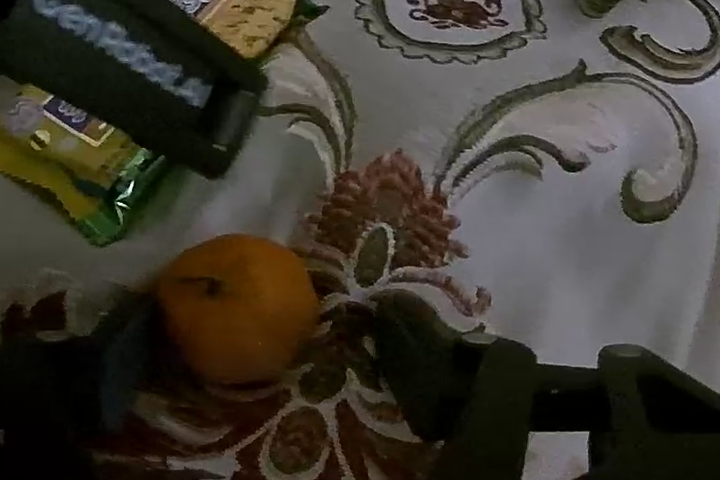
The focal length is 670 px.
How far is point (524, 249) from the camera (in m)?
0.17
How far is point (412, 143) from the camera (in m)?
0.18
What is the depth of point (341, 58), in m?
0.20
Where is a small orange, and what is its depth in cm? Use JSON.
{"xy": [237, 298], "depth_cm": 14.1}
